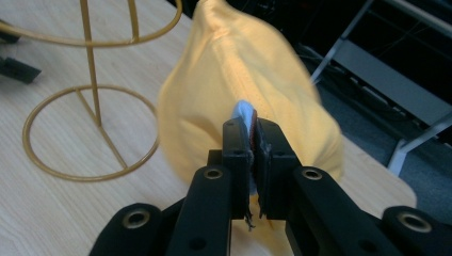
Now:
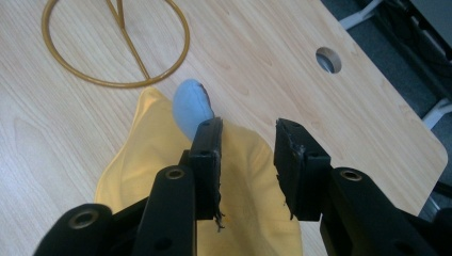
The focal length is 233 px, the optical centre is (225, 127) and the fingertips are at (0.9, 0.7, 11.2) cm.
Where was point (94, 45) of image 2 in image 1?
[72, 145]
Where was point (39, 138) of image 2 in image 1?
[10, 249]
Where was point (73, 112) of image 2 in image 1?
[49, 213]
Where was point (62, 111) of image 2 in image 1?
[37, 214]
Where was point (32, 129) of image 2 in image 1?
[3, 240]
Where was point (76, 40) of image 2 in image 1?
[55, 142]
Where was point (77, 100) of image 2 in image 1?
[54, 200]
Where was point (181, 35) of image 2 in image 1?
[154, 124]
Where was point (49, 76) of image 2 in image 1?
[26, 181]
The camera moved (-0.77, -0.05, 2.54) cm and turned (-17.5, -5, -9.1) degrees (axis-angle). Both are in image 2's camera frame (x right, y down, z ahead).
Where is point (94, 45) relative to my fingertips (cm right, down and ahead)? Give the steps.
Match in image 1: (72, 145)
Lens distortion: small
Without the rotation = (72, 145) rotated by (17.5, 5, 9.1) degrees = (99, 51)
Parallax in y = 51 − 45 = 6 px, too small to triangulate
Estimated depth ≈ 26.2 cm
Right of the camera ≈ -14.9 cm
Down from the camera ≈ -9.4 cm
From the fingertips = (right, down, depth) − fingertips = (-14.9, -9.4, 26.2) − (0.9, 0.7, 11.2) = (-15.8, -10.1, 15.0) cm
Between the fingers? no
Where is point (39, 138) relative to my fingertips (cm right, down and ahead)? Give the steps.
Match in image 1: (10, 249)
Lens distortion: small, but the point shifts too little to triangulate reliably
Estimated depth ≈ 21.7 cm
Right of the camera ≈ -17.5 cm
Down from the camera ≈ 1.0 cm
From the fingertips = (right, down, depth) − fingertips = (-17.5, 1.0, 21.7) − (0.9, 0.7, 11.2) = (-18.4, 0.3, 10.5) cm
Between the fingers? no
